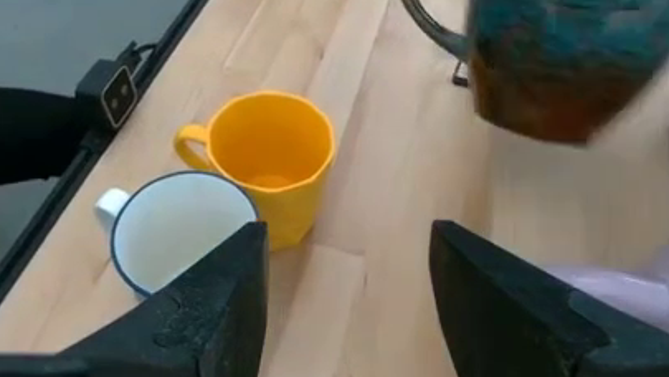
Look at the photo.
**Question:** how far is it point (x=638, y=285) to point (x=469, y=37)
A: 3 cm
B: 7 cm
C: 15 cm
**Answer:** C: 15 cm

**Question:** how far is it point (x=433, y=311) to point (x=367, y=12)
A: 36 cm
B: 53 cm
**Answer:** A: 36 cm

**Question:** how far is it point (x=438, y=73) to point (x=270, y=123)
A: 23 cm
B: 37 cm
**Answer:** A: 23 cm

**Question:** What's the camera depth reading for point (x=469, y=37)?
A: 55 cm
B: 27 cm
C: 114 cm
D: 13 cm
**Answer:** B: 27 cm

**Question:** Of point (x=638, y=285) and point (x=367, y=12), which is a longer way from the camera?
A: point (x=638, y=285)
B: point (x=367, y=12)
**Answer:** B: point (x=367, y=12)

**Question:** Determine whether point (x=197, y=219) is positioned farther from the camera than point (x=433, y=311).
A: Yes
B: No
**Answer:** B: No

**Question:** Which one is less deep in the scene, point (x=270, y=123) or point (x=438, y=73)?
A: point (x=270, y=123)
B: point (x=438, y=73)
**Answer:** A: point (x=270, y=123)

